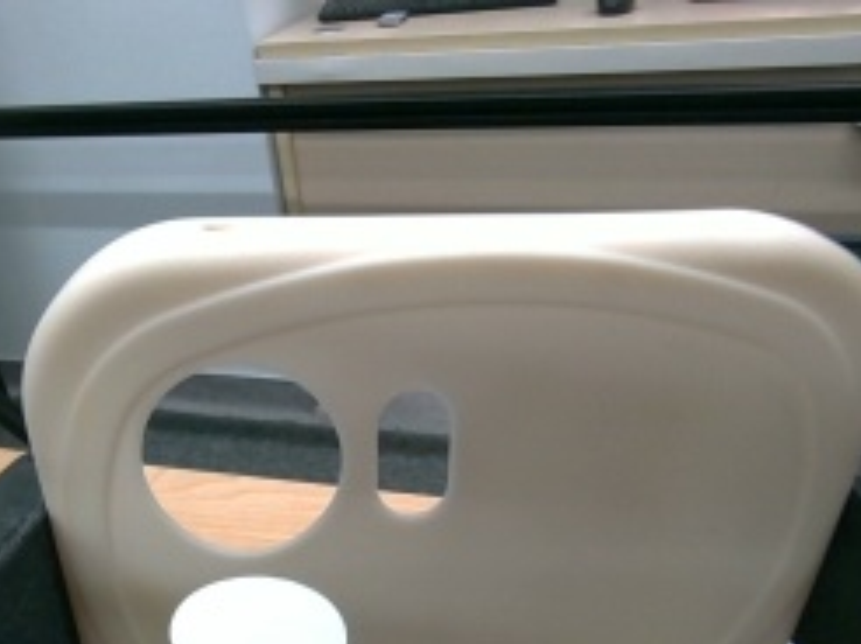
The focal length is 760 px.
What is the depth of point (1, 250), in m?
1.68
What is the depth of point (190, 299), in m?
0.06
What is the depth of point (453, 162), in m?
1.33
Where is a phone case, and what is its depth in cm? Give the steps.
Pixel: (474, 509)
Edges: (54, 525), (831, 525)
Size in pixels = 831 − 54 = 777 px
Actual size ≈ 7.6 cm
Distance from the camera = focal length × actual size / size in pixels = 760 × 7.6 / 777 = 7.4 cm
